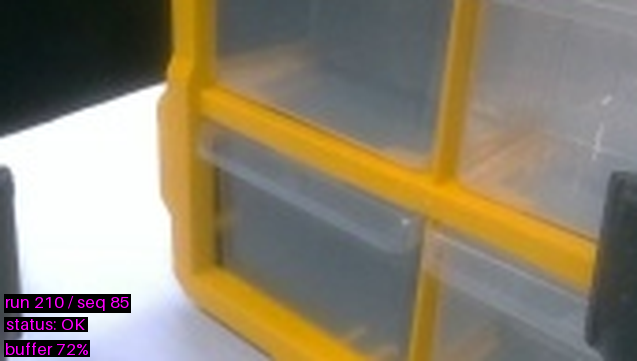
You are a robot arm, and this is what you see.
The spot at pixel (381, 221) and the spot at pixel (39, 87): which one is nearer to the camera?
the spot at pixel (381, 221)

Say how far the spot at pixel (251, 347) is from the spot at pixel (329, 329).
approx. 1.8 inches

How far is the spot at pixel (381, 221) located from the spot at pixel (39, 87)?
approx. 14.5 inches

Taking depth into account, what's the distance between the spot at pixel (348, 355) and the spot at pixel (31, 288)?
approx. 6.8 inches

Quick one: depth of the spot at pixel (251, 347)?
approx. 15.0 inches

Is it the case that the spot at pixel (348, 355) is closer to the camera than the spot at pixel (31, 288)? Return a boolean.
true

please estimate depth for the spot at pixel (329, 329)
approx. 13.9 inches

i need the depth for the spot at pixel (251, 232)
approx. 14.6 inches

